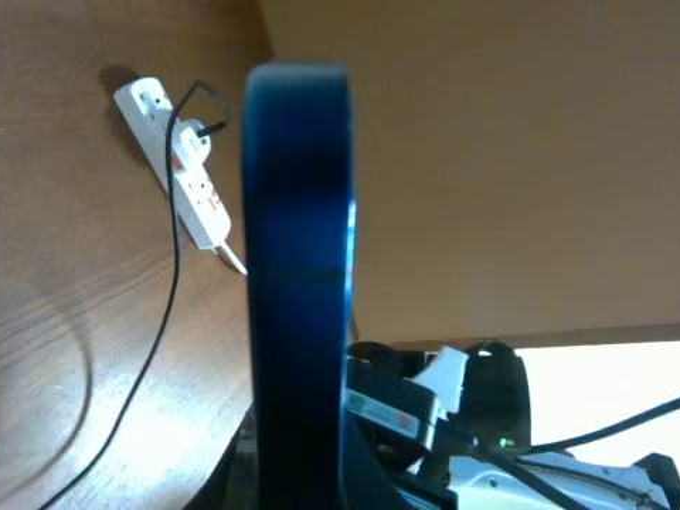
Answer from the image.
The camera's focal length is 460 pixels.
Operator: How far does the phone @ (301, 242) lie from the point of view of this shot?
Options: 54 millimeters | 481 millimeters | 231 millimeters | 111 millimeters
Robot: 54 millimeters
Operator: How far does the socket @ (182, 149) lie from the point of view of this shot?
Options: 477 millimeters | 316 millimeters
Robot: 477 millimeters
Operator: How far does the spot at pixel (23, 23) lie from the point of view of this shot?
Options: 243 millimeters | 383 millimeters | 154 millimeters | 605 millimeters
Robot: 383 millimeters
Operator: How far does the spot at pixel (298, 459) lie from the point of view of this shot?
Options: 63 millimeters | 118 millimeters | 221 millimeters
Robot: 63 millimeters
